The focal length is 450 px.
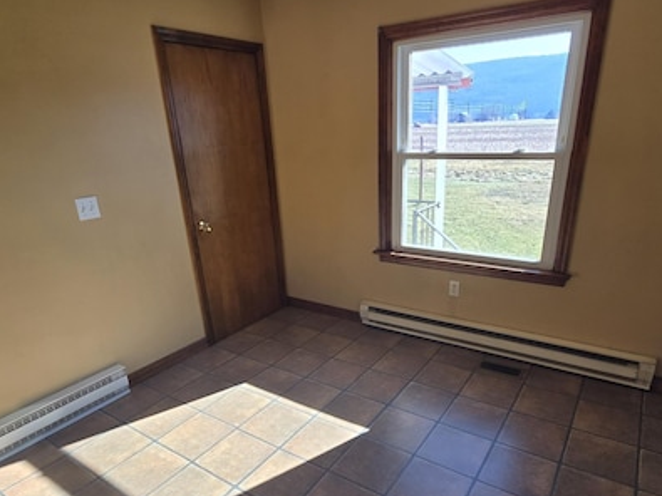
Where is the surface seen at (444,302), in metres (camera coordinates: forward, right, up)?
(3.01, 0.79, -0.39)

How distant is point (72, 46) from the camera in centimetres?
244

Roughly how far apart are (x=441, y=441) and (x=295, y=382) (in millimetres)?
982

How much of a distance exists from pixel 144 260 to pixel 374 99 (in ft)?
5.82

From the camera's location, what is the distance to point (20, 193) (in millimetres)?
2248

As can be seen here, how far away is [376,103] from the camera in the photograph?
301cm

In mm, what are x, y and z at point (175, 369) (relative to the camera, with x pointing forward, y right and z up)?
(2937, -1036, -830)

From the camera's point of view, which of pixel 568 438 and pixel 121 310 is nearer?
pixel 568 438

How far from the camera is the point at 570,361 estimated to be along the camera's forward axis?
8.28 feet

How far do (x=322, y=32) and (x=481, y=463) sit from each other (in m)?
2.76

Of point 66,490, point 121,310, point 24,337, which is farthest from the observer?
point 121,310

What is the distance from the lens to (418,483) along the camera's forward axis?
5.95 ft

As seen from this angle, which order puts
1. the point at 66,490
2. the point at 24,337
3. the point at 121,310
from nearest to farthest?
the point at 66,490, the point at 24,337, the point at 121,310

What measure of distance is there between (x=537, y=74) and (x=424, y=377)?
180 cm

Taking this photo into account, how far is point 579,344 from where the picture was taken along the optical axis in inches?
99.5

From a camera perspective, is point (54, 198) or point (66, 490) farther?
point (54, 198)

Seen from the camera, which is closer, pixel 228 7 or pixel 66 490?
pixel 66 490

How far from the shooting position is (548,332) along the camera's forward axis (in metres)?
2.65

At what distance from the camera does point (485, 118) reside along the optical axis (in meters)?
2.67

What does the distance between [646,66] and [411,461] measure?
2150 millimetres

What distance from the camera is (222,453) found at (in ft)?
6.82

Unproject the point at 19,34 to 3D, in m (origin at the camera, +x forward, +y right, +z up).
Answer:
(2.24, -1.41, 0.95)

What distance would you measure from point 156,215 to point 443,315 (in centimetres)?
198
